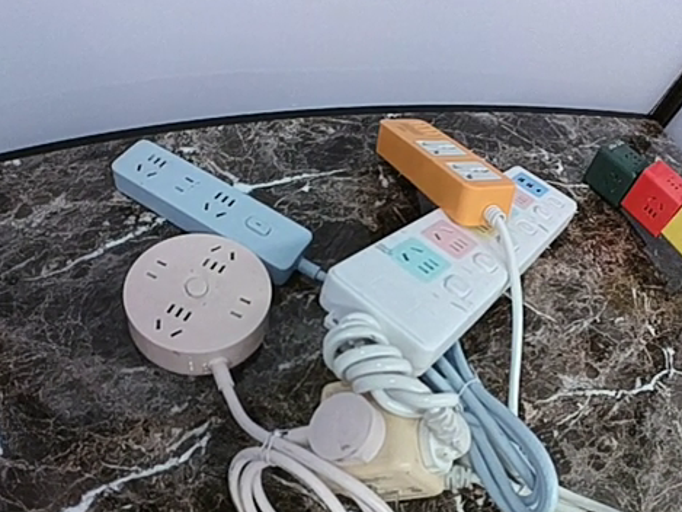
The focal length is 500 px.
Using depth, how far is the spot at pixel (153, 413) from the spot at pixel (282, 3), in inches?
14.0 in
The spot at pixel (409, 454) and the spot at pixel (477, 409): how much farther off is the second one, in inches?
1.9 in
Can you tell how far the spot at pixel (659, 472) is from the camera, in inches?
13.8 in
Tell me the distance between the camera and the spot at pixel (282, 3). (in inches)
16.2 in
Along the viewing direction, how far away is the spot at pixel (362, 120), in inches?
20.4 in
